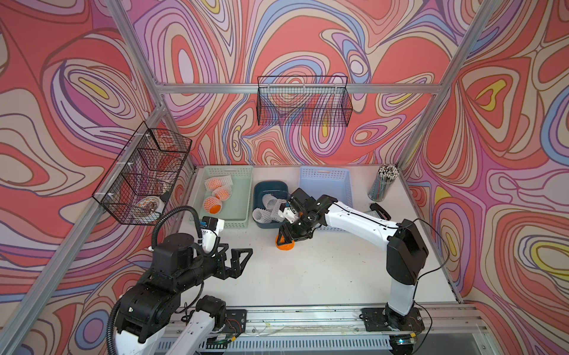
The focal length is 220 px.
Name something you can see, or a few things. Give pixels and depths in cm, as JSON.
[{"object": "cup of pencils", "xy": [377, 192], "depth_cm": 102.2}, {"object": "netted orange left middle", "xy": [213, 206], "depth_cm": 97.5}, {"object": "netted orange back left", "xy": [211, 183], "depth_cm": 106.6}, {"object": "dark teal plastic tub", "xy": [278, 188], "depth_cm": 107.5}]
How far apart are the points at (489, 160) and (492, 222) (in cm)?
20.3
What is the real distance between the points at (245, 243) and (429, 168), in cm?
90.9
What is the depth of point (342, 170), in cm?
110.5
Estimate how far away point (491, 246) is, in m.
0.704
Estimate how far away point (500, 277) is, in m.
0.680
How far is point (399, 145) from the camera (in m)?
1.171
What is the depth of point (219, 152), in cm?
119.2
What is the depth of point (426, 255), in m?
0.515
